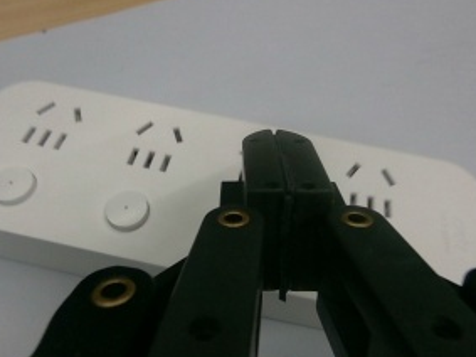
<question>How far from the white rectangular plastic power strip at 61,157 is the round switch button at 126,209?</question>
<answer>I'd say 3.6 cm.</answer>
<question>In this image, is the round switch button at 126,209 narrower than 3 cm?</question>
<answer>yes</answer>
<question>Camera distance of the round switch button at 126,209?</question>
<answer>Close to 12.4 cm.</answer>
